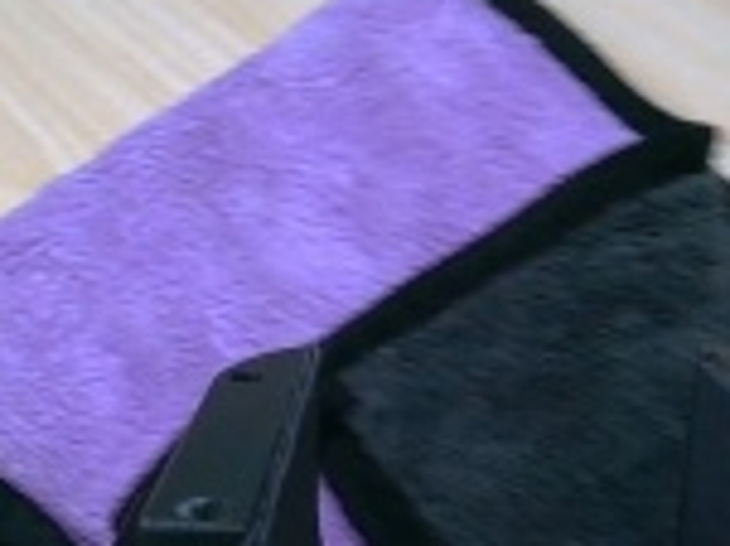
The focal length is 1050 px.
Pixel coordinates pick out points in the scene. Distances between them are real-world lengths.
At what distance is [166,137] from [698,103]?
0.375ft

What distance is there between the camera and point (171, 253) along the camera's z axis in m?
0.199

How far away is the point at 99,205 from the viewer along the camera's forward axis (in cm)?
20.6

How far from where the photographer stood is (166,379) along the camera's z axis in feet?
0.604

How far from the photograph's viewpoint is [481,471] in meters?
0.168

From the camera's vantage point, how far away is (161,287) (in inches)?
7.68

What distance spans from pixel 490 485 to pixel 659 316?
0.146 ft

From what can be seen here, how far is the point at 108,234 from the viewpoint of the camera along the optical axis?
202 millimetres

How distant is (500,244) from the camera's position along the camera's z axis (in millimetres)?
197

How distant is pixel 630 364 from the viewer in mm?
178

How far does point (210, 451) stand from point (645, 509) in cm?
10.1

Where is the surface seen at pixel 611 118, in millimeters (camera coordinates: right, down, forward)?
(50, -31, 212)

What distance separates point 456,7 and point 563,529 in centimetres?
11.7

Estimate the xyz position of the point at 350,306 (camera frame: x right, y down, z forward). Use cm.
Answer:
(-0.2, 0.6, 19.0)

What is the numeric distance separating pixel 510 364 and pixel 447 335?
0.041ft

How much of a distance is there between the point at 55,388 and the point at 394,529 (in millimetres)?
65

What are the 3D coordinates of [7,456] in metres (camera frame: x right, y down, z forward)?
(-0.060, 0.031, 0.177)

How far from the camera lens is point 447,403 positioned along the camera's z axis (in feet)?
0.578
